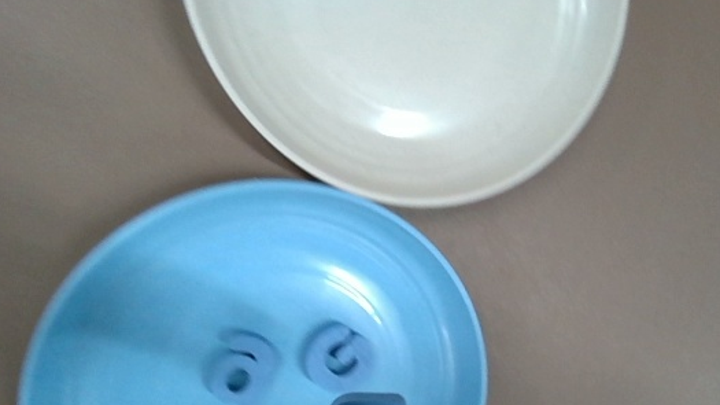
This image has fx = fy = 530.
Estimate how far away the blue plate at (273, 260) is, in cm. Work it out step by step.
True span ≈ 18.2 cm
Edges: (22, 378), (472, 306)
Span in pixels = sqrt((472 - 22)^2 + (378 - 306)^2) = 456 px
Distance from the camera = focal length * true span / span in pixels = 530 * 18.2 / 456 = 21.2 cm
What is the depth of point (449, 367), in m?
0.260
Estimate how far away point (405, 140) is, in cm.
24.2
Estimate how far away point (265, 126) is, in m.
0.206
